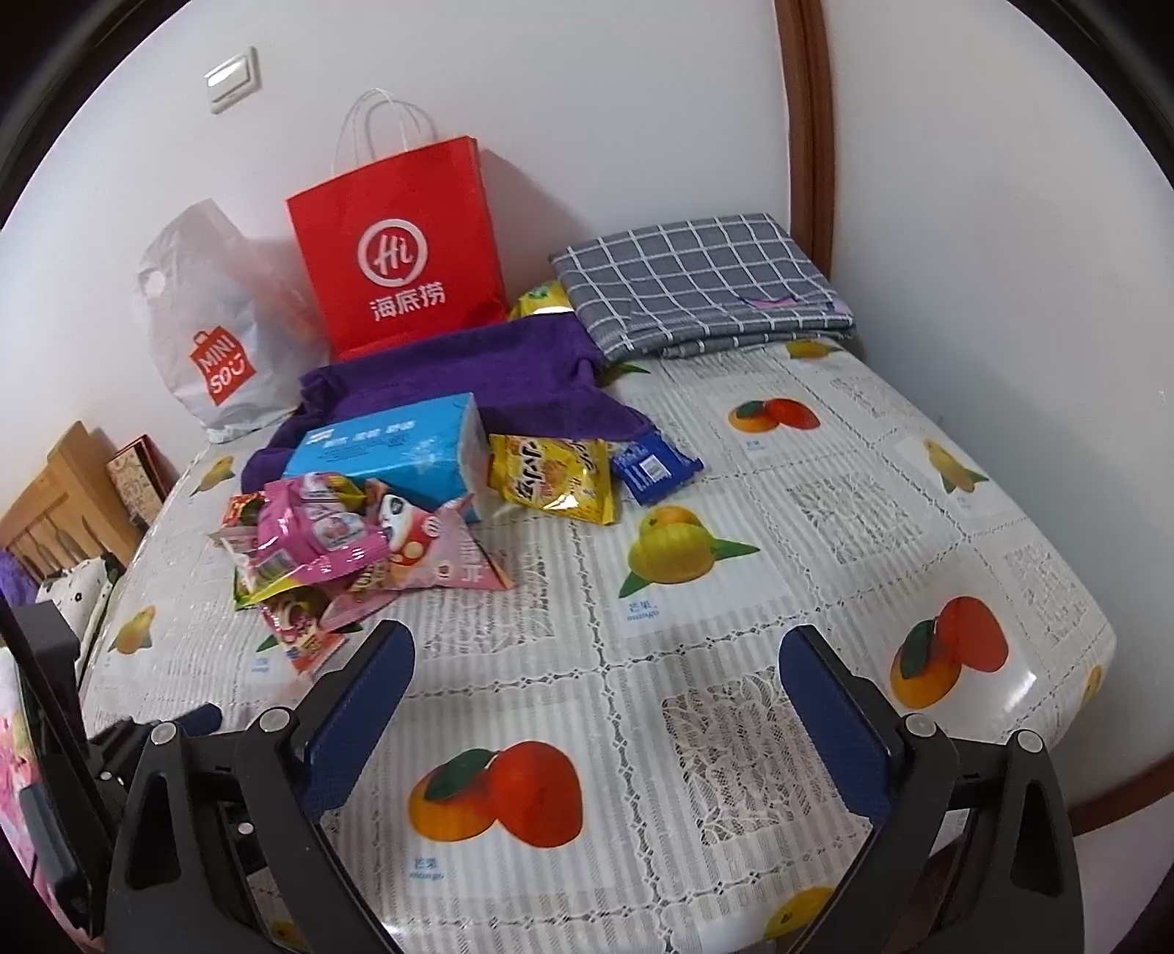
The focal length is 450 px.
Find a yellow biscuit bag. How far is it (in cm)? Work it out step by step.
Location: (552, 475)
Edge pixels: (490, 476), (610, 482)
Span in pixels = sqrt((610 - 490)^2 + (482 - 476)^2) = 120 px
Real span: about 8.1 cm
Depth = focal length * real span / span in pixels = 450 * 8.1 / 120 = 30.4 cm
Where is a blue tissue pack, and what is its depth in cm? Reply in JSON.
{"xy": [430, 448], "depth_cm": 27.3}
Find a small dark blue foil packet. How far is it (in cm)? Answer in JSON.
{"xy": [650, 465], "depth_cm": 29.3}
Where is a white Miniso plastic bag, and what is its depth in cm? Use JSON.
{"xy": [234, 336], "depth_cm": 40.0}
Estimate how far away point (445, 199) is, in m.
0.404
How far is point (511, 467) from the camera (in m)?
0.279
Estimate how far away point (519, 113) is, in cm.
43.1
